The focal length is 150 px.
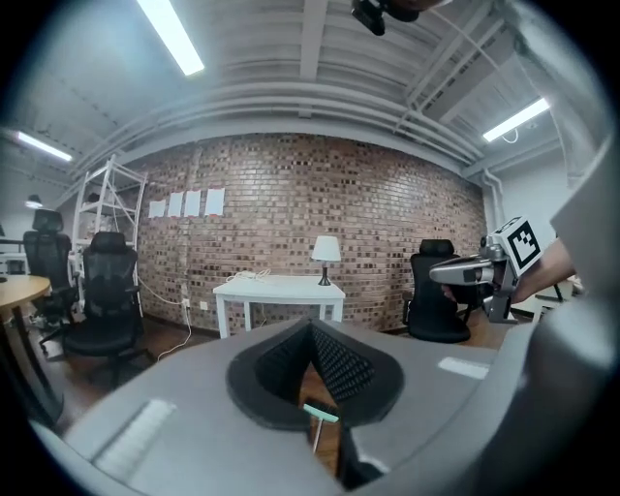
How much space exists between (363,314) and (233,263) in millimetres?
1484

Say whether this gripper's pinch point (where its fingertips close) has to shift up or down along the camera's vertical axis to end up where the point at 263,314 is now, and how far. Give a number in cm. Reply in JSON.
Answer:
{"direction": "down", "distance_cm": 62.8}

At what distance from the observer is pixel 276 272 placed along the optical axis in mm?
1405

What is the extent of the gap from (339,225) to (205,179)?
5.163 ft

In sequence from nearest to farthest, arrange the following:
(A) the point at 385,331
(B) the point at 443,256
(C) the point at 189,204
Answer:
(B) the point at 443,256, (C) the point at 189,204, (A) the point at 385,331

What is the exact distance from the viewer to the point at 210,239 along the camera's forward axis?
135.2 centimetres

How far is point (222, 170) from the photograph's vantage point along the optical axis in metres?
1.36

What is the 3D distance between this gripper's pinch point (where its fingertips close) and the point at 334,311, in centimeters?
83.5

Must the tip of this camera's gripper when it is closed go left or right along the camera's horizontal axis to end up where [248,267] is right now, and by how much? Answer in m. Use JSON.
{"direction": "left", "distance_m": 0.604}

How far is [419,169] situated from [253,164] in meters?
2.16

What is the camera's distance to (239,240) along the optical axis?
1379 mm

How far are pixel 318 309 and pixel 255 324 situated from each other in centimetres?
68.2

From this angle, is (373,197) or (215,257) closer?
(215,257)

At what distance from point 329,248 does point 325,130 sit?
1490 mm

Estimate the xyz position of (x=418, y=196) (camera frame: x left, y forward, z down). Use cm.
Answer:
(-143.3, 155.1, -67.8)

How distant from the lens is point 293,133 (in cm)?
143.2

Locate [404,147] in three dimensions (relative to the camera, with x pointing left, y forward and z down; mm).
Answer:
(-1329, 1547, -1394)

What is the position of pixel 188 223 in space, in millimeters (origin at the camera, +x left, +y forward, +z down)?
(1323, 1329, -280)

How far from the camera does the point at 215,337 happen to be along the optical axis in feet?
4.28

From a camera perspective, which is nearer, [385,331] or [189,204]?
[189,204]

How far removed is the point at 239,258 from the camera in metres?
1.38

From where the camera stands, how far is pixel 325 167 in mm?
1454

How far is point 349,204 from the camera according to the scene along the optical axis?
1470 millimetres

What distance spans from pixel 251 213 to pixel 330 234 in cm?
83.4

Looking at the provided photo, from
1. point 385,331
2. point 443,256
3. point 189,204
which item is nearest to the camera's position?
point 443,256

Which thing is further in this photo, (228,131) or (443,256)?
(228,131)

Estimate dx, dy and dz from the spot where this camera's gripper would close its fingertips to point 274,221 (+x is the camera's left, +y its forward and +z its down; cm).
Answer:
(34.1, 129.9, -32.4)
